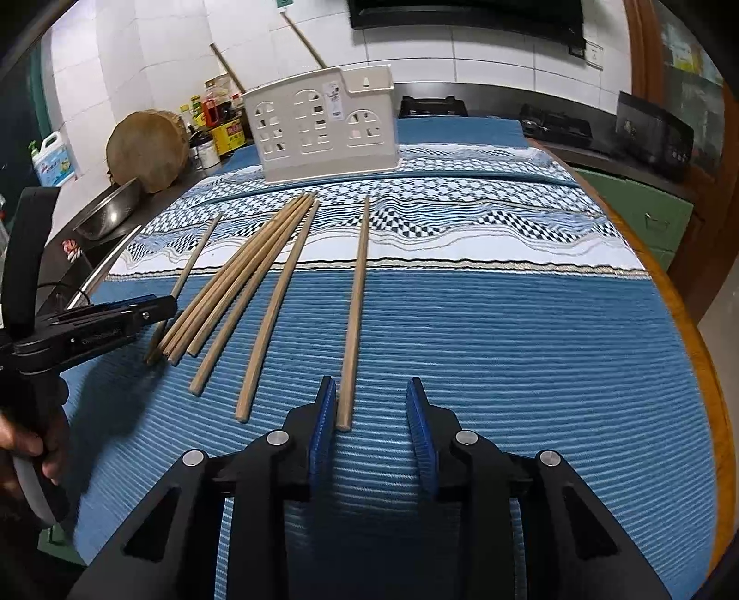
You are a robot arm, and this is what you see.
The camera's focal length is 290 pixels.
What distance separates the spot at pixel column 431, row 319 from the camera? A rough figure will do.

6 in or so.

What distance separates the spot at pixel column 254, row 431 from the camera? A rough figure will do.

5 in or so.

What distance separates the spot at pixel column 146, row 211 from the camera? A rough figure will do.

22 in or so.

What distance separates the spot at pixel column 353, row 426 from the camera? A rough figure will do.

5 in or so.

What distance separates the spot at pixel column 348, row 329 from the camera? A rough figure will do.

6 in or so.

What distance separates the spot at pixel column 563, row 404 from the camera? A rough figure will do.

5 in or so.

